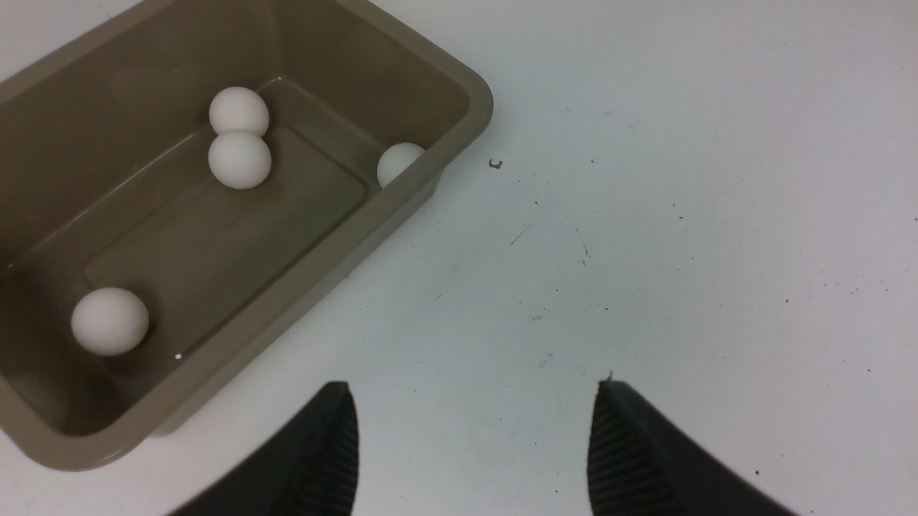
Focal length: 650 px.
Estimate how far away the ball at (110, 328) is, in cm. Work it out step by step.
True span ≈ 4.0 cm
Edges: (110, 287), (110, 355)
Span in the image = 355 − 287 = 68 px
Distance = focal length × true span ÷ span in the image = 650 × 4.0 ÷ 68 = 38.2 cm
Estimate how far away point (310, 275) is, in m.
0.33
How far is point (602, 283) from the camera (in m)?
0.44
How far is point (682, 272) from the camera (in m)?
0.45
